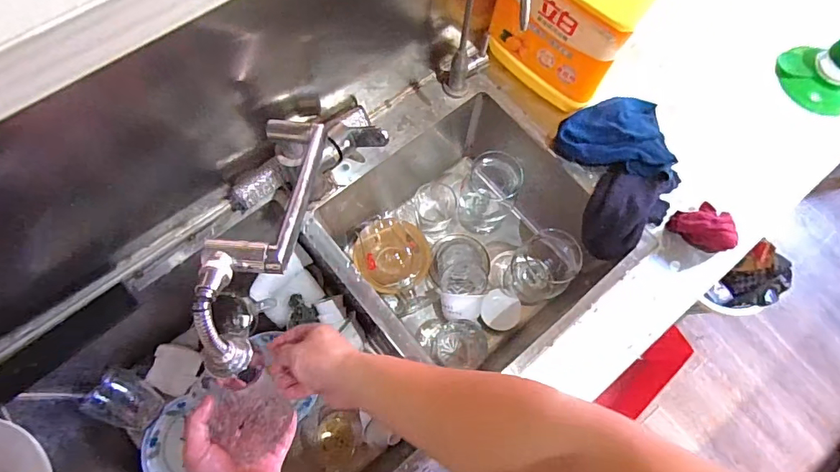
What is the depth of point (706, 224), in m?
0.610
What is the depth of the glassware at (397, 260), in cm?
75.8
